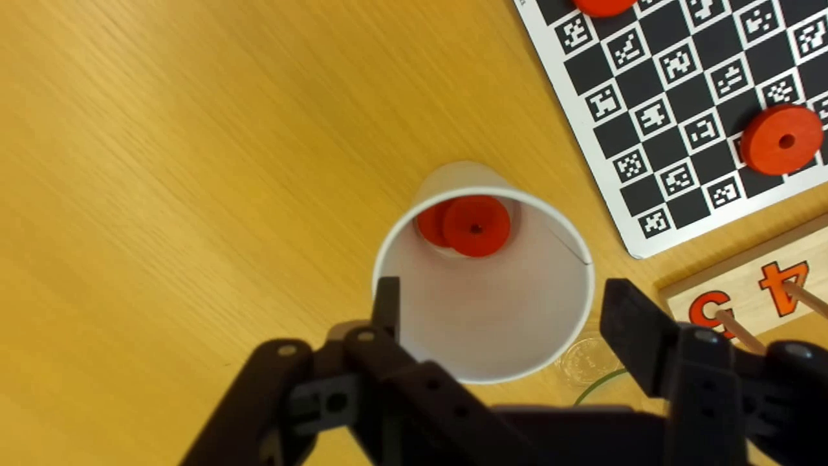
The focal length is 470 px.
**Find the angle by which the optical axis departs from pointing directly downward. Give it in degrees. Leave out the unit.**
22

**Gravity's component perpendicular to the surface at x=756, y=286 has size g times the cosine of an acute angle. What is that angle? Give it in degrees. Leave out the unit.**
0

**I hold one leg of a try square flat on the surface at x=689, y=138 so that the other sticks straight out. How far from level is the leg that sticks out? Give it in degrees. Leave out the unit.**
87

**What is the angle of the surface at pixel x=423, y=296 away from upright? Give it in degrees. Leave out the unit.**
5

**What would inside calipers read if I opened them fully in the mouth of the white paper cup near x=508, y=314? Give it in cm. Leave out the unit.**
8.0

